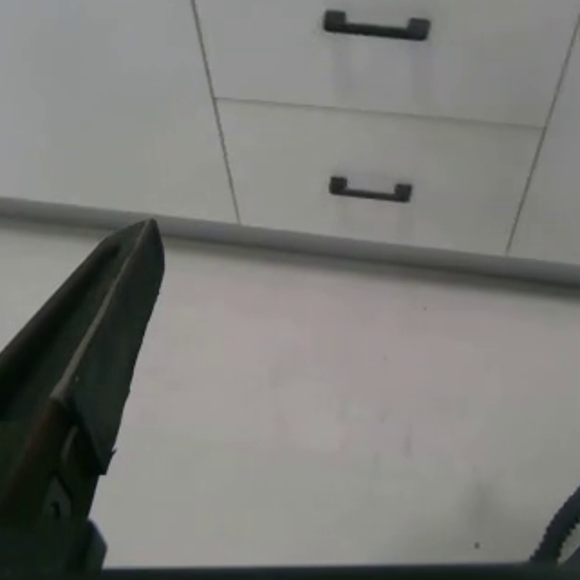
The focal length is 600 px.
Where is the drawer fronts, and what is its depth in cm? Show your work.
Location: (376, 103)
Edges: (205, 28), (568, 28)
Size in pixels = 568 - 205 = 363 px
Physical size ≈ 35.7 cm
Depth = focal length · physical size / size in pixels = 600 · 35.7 / 363 = 59.0 cm
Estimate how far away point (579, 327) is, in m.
0.86
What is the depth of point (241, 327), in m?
0.86
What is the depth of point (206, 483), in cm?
72.8
